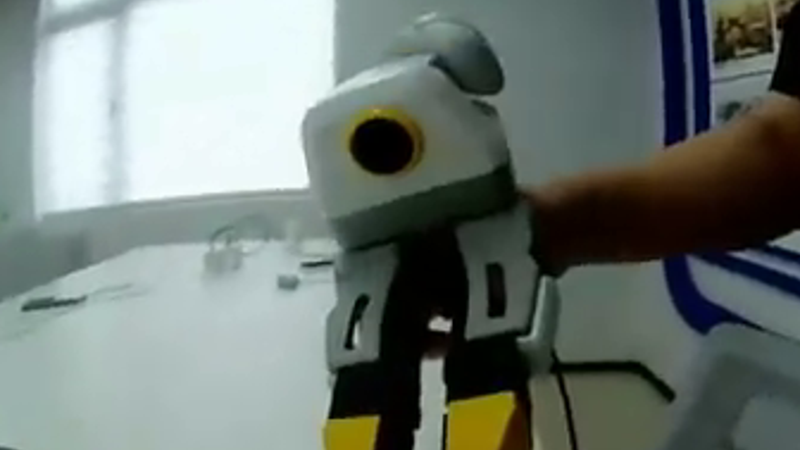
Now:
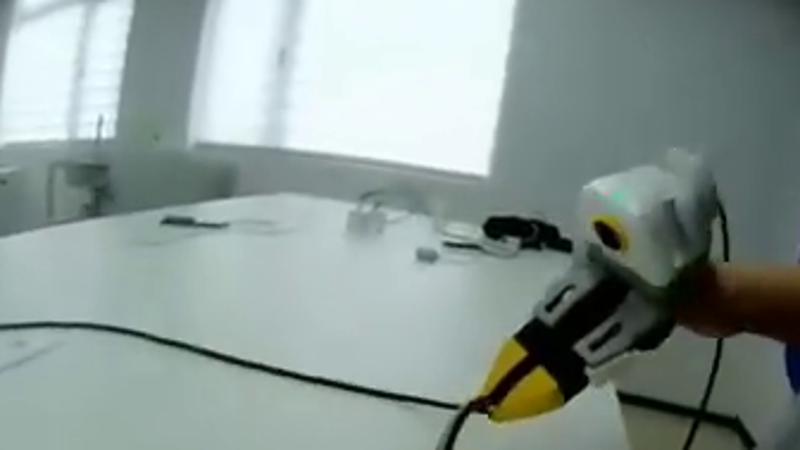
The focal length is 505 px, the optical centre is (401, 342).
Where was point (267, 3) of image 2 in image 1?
[92, 56]
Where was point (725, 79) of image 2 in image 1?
[555, 40]
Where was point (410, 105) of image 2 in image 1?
[246, 132]
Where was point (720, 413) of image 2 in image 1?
[606, 360]
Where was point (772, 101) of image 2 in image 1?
[606, 51]
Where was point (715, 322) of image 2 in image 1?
moved
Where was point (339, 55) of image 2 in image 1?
[168, 96]
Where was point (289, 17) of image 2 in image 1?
[115, 67]
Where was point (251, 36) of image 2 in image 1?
[80, 94]
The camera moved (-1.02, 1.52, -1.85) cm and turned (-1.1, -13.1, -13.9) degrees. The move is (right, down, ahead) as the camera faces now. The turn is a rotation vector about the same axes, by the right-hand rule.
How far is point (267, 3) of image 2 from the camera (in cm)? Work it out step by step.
Match in image 1: (92, 56)
Lens distortion: too large to triangulate
Depth ≈ 230.5 cm
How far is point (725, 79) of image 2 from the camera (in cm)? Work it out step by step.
Match in image 1: (555, 40)
Lens distortion: too large to triangulate
Depth ≈ 173.4 cm
